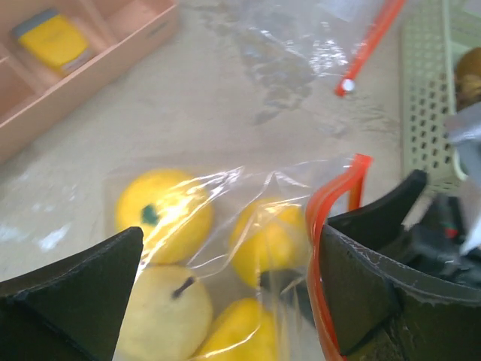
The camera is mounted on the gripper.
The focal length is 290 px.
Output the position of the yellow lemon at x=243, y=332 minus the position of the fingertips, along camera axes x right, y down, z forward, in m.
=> 0.007, 0.089, 0.073
